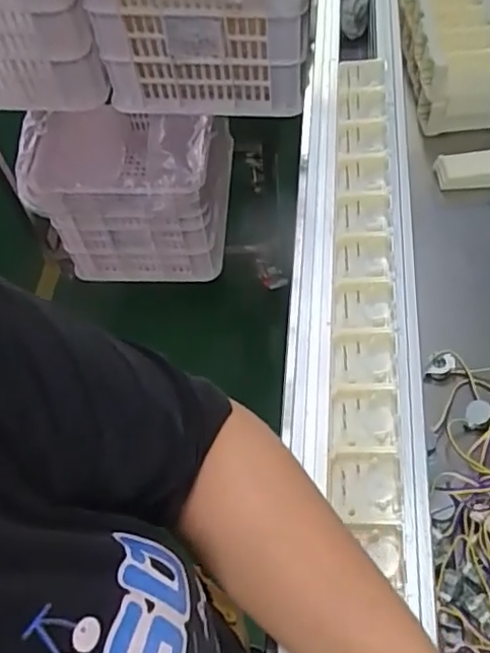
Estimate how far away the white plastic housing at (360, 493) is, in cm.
42.7
